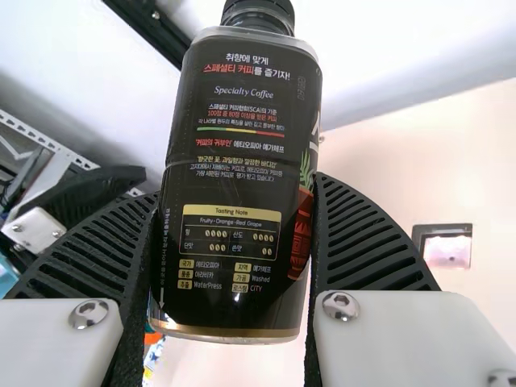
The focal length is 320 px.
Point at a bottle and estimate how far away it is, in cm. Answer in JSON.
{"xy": [231, 231], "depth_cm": 9.7}
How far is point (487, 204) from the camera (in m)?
0.33
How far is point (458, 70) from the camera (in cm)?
44.3
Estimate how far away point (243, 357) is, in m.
0.46
